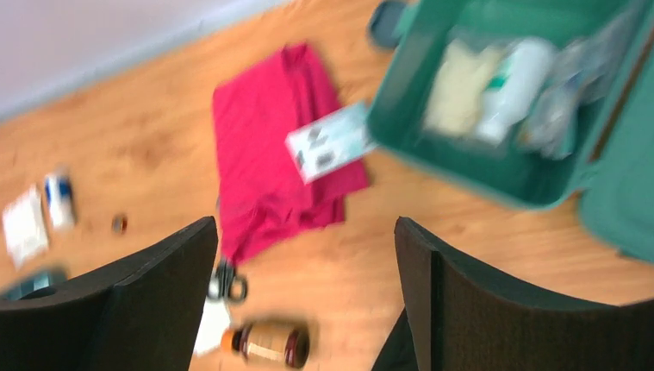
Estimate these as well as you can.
How far away does pixel 186,305 sit from the point where this was shot in cm? Use a full sentence. Pixel 186,305 has a depth from the camera of 11.5 cm.
is the camera less than 21 cm away from pixel 404,85
Reply YES or NO. NO.
Pixel 272,348 and pixel 114,189: distance in cm? Use a full sentence. A straight line from pixel 272,348 to pixel 114,189 would be 36.6 cm long.
Tell me if pixel 268,324 is farther away than pixel 214,156. Reply YES or NO. NO.
What is the distance between the camera and pixel 272,348 in cm? Use a full sentence. The camera sees pixel 272,348 at a depth of 40.1 cm.
Work out how far pixel 186,305 is from pixel 268,324. I need it in cm. Use a full sentence. Between pixel 186,305 and pixel 268,324, the distance is 33.6 cm.
How much farther from the camera is pixel 114,189 than pixel 407,138 in cm? Use a full sentence. The additional distance from the camera to pixel 114,189, beyond pixel 407,138, is 16.2 cm.
